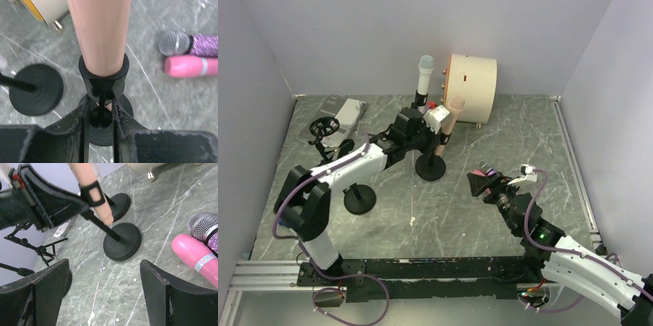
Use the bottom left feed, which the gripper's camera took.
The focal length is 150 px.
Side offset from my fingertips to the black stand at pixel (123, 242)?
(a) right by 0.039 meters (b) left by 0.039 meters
a
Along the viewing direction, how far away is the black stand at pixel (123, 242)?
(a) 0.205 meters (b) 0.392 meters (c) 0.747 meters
b
